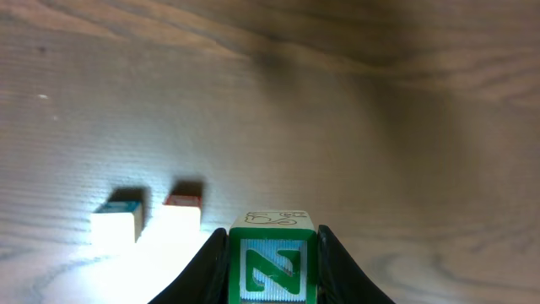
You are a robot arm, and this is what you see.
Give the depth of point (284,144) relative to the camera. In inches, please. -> 10.2 inches.
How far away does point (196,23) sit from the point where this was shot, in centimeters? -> 22.9 centimeters.
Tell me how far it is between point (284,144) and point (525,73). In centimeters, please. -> 29.0 centimeters.
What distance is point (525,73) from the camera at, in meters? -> 0.306 meters.
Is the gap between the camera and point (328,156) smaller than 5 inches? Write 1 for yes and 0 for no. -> 0
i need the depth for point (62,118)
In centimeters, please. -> 21.8 centimeters.
